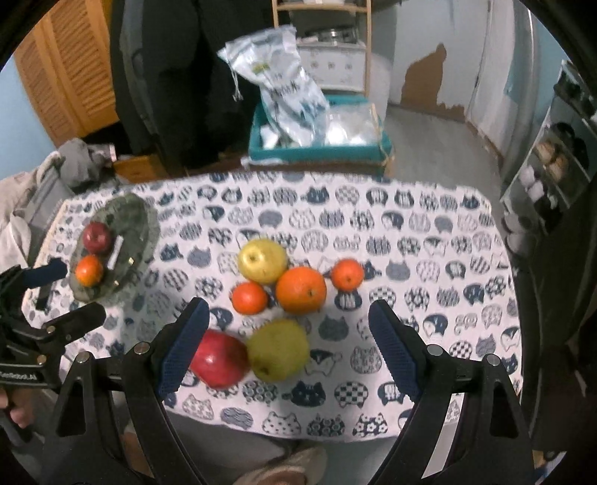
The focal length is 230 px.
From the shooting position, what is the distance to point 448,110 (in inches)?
47.66

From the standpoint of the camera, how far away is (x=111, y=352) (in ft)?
0.855

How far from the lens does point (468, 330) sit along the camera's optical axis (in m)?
0.241

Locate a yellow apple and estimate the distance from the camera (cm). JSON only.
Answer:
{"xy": [262, 261], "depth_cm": 26.4}

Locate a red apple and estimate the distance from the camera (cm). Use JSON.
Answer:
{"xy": [220, 359], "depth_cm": 20.6}

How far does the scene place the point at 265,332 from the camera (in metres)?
0.227

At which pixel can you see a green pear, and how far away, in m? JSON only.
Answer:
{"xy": [278, 349], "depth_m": 0.214}

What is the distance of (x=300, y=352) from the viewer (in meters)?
0.221

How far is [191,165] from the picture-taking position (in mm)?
906

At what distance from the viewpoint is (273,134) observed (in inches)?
23.02

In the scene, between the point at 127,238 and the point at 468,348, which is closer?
the point at 468,348

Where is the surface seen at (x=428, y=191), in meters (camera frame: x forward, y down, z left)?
(0.362, -0.093, -0.259)

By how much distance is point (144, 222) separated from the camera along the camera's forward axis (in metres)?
0.406

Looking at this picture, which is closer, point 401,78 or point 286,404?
point 286,404

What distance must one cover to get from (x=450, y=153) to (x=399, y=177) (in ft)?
1.625

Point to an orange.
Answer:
(89, 270)

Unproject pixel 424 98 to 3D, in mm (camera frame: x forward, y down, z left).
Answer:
(1202, -1022, -970)

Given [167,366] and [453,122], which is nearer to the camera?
[167,366]

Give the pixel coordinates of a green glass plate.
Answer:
[141,220]

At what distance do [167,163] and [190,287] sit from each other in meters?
0.765

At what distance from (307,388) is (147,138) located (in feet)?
2.659

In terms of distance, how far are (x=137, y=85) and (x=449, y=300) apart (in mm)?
880
